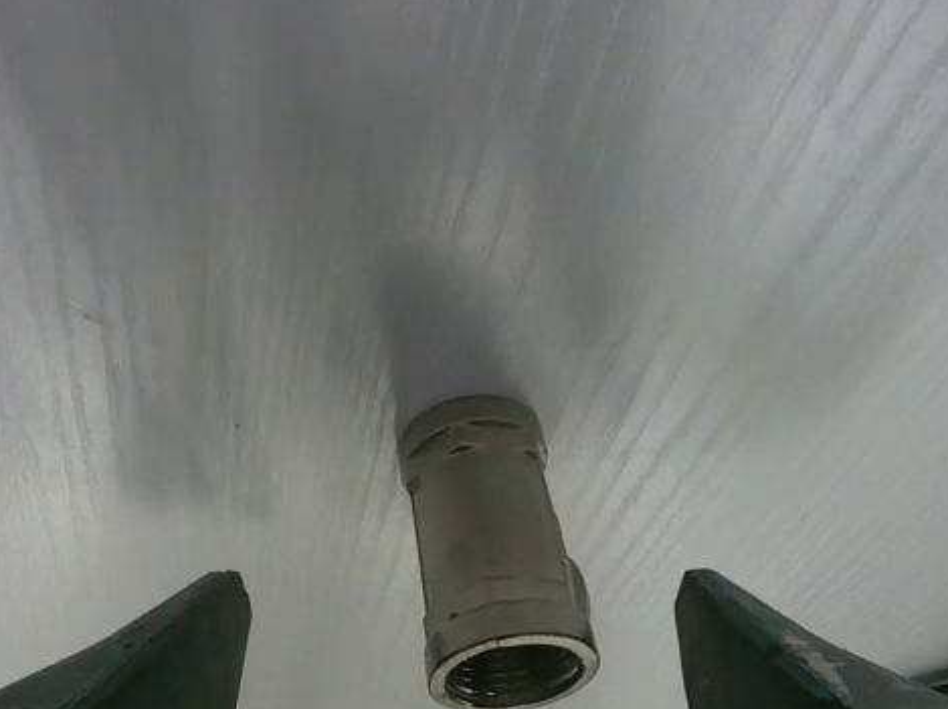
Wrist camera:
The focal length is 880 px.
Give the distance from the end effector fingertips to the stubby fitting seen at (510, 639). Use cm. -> 3.0
